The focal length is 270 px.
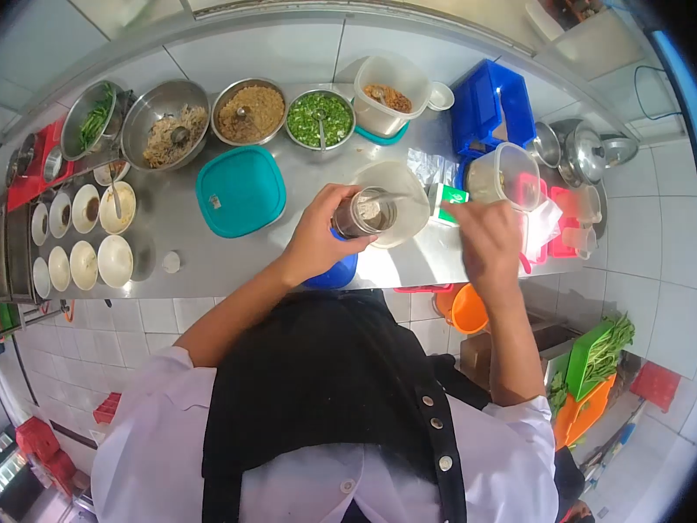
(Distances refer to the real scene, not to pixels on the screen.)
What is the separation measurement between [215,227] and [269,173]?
14.9 centimetres

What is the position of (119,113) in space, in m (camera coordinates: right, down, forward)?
(-0.554, -0.380, 0.401)

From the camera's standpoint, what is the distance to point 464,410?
26.6cm

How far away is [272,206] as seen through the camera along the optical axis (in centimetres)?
48.8

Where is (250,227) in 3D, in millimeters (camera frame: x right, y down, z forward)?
(-186, -67, 487)

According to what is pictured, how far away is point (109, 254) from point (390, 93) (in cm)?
91.9

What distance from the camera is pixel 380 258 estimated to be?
2.386 ft

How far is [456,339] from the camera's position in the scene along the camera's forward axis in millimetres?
1730

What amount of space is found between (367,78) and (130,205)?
771mm

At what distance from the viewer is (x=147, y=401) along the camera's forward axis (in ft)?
0.585

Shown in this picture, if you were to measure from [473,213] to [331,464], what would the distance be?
0.282m

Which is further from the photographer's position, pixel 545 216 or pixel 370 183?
pixel 545 216

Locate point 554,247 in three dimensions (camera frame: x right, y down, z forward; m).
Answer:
(0.795, -0.061, 0.807)

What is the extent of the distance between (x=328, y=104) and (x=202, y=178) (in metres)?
0.373

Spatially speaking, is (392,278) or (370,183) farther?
(392,278)

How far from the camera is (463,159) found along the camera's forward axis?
717mm

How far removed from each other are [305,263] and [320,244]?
1.38 inches

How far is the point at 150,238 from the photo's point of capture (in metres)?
0.622

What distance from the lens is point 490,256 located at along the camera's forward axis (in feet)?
0.887

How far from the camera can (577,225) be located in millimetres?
785
